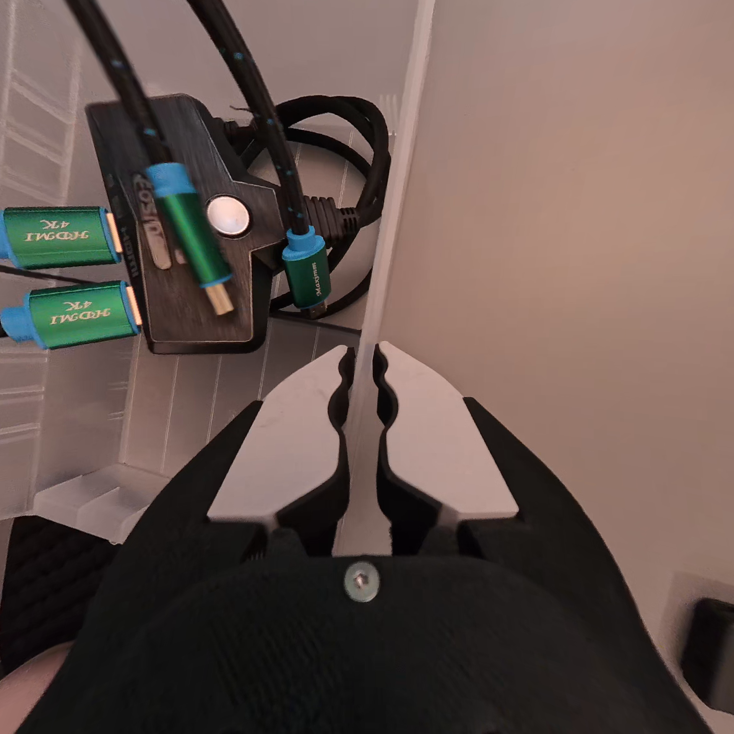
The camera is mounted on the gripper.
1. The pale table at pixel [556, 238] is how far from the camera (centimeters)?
About 18.2 centimeters.
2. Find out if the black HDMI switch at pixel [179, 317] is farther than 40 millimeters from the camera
Yes.
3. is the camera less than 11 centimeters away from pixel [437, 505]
Yes.
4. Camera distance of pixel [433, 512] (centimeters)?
About 6.5 centimeters.
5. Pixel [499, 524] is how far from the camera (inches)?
About 2.5 inches.
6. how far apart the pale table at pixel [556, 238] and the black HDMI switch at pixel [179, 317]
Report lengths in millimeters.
About 201 millimeters.
